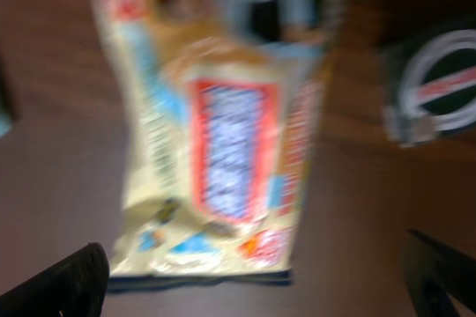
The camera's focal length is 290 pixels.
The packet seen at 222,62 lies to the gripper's left.
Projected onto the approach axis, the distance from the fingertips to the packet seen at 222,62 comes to 7.2 cm.
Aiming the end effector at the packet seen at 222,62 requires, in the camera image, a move up.
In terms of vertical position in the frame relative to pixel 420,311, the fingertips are further up.
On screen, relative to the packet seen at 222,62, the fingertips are lower.
